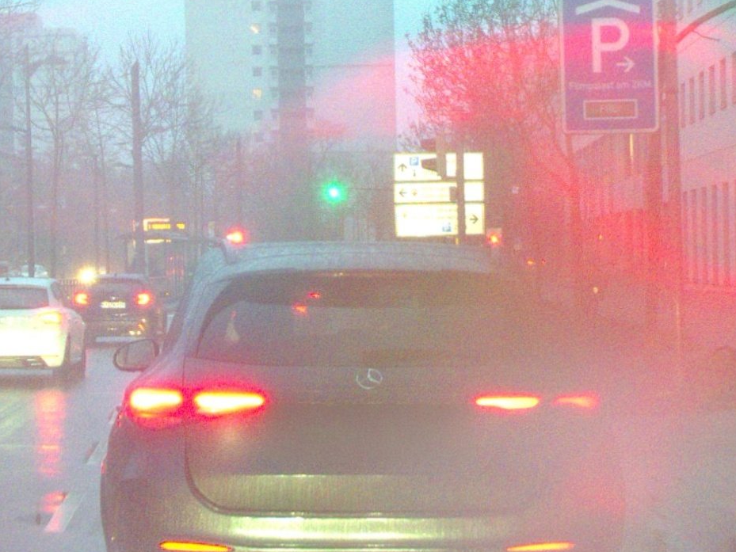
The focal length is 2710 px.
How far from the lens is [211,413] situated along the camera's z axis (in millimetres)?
8760

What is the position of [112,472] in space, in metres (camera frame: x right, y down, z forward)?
(-0.82, 0.63, 8.74)

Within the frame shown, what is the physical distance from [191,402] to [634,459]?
1.45 m

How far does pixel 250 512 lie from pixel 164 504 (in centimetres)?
29

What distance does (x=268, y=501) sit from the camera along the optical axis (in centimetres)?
884

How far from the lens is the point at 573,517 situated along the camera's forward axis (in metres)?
8.77

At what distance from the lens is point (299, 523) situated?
8782 millimetres

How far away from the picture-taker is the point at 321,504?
882 cm

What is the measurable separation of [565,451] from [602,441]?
17 centimetres

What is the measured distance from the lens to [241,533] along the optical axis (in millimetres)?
8788

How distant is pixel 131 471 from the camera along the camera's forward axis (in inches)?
345

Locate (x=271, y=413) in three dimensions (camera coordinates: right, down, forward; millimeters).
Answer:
(-313, 440, 8798)

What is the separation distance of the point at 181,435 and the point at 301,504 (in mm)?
450

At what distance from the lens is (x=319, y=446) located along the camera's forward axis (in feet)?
29.0

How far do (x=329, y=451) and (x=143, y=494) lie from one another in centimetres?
62

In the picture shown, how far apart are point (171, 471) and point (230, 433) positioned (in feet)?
0.74

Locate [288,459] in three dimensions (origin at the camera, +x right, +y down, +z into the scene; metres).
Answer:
(-0.26, 0.59, 8.78)

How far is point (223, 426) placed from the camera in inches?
348
